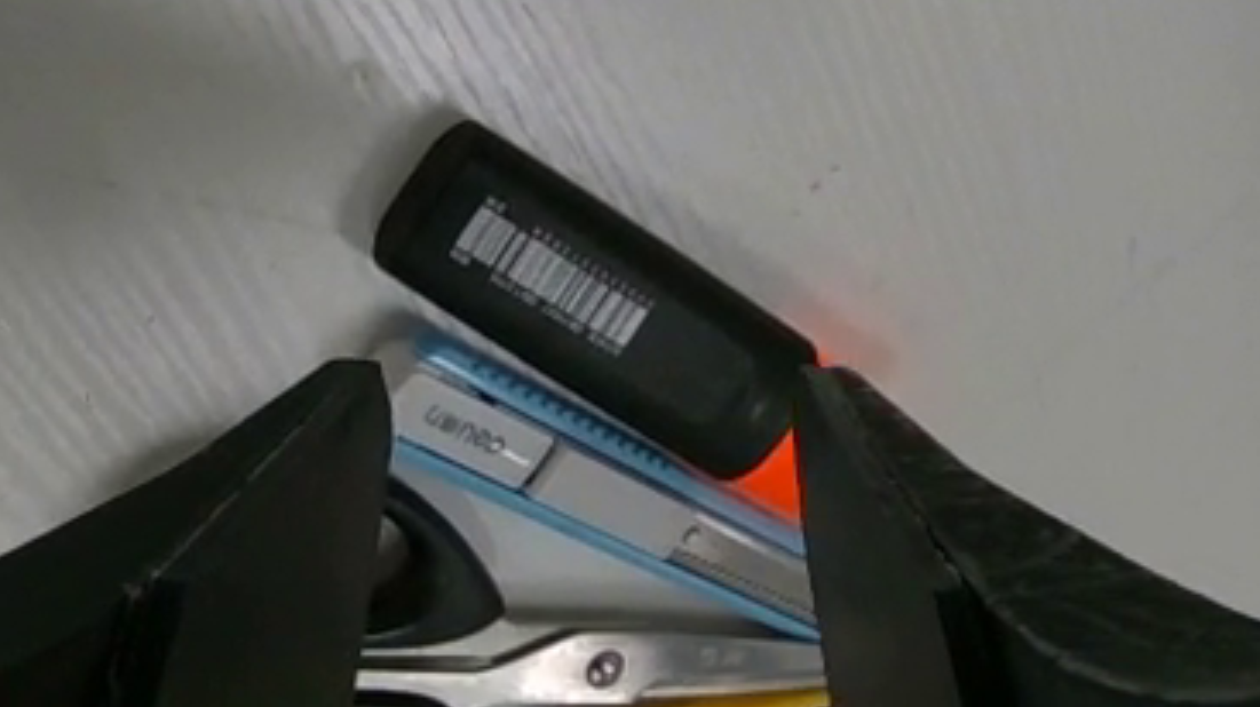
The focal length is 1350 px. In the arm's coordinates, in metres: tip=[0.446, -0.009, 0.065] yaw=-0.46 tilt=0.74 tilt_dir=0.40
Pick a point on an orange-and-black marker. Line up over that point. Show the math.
Orange-and-black marker: at (485, 231)
Spot straight below the gripper: (443, 277)
Offset right in the picture ≈ 0.006 m
Offset up in the picture ≈ 0.005 m
Picture right, in the arm's axes = (cos(yaw), sin(yaw)) = (cos(-0.46), sin(-0.46)) = (0.896, -0.444)
Picture up, in the arm's axes = (-sin(yaw), cos(yaw)) = (0.444, 0.896)
Move = offset right × picture right + offset up × picture up = 0.006 × (0.896, -0.444) + 0.005 × (0.444, 0.896) = (0.008, 0.002) m
Goal = tip + move = (0.446, -0.009) + (0.008, 0.002) = (0.454, -0.007) m
Length of the move = √(0.008² + 0.002²) = 0.008 m
Lined up already (within 0.02 m)? 0.008 < 0.02, so yes
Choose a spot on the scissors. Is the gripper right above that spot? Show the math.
Scissors: at (448, 660)
Spot straight below the gripper: (443, 277)
Offset right in the picture ≈ 0.002 m
Offset up in the picture ≈ -0.071 m
Picture right, in the arm's axes = (cos(yaw), sin(yaw)) = (cos(-0.46), sin(-0.46)) = (0.896, -0.444)
Picture up, in the arm's axes = (-sin(yaw), cos(yaw)) = (0.444, 0.896)
Move = offset right × picture right + offset up × picture up = 0.002 × (0.896, -0.444) + (-0.071) × (0.444, 0.896) = (-0.030, -0.065) m
Goal = tip + move = (0.446, -0.009) + (-0.030, -0.065) = (0.416, -0.074) m
Length of the move = √((-0.030)² + (-0.065)²) = 0.072 m
Lined up (within 0.02 m)? 0.072 ≥ 0.02, so no
